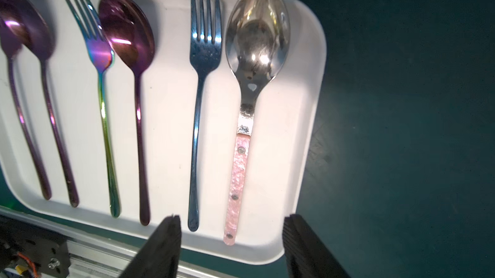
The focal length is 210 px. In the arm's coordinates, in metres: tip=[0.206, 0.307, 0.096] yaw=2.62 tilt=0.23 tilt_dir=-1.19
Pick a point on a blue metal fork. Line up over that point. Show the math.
Blue metal fork: pixel (204, 40)
Where the gripper would land: (253, 147)
Offset right in the picture ≈ -0.037 m
Offset up in the picture ≈ 0.079 m
Picture right, in the arm's axes = (cos(yaw), sin(yaw)) = (cos(2.62), sin(2.62)) = (-0.867, 0.498)
Picture up, in the arm's axes = (-sin(yaw), cos(yaw)) = (-0.498, -0.867)
Move = offset right × picture right + offset up × picture up = -0.037 × (-0.867, 0.498) + 0.079 × (-0.498, -0.867) = (-0.007, -0.087) m
Goal = tip + move = (0.206, 0.307) + (-0.007, -0.087) = (0.199, 0.220) m
Length of the move = √((-0.007)² + (-0.087)²) = 0.087 m
Lined up already (within 0.02 m)? 0.087 ≥ 0.02, so no
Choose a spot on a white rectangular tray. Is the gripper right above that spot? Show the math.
White rectangular tray: pixel (301, 160)
Where the gripper would land: (253, 147)
Offset right in the picture ≈ 0.038 m
Offset up in the picture ≈ -0.004 m
Picture right, in the arm's axes = (cos(yaw), sin(yaw)) = (cos(2.62), sin(2.62)) = (-0.867, 0.498)
Picture up, in the arm's axes = (-sin(yaw), cos(yaw)) = (-0.498, -0.867)
Move = offset right × picture right + offset up × picture up = 0.038 × (-0.867, 0.498) + (-0.004) × (-0.498, -0.867) = (-0.031, 0.022) m
Goal = tip + move = (0.206, 0.307) + (-0.031, 0.022) = (0.175, 0.329) m
Length of the move = √((-0.031)² + 0.022²) = 0.038 m
Lined up (within 0.02 m)? 0.038 ≥ 0.02, so no
